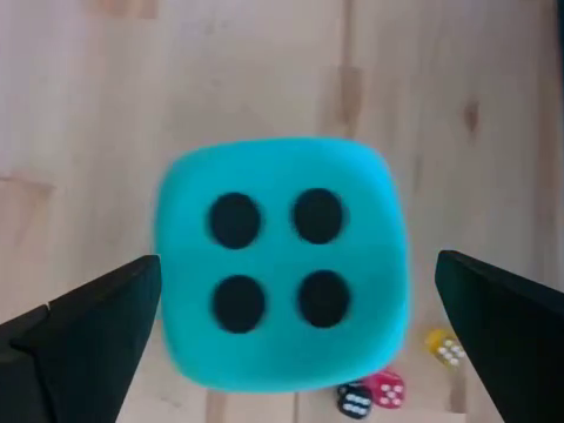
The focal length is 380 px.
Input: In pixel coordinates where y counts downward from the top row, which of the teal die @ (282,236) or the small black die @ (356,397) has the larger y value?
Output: the small black die
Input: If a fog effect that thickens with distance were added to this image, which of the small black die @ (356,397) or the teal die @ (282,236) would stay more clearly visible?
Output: the teal die
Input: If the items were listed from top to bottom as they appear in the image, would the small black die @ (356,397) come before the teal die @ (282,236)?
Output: no
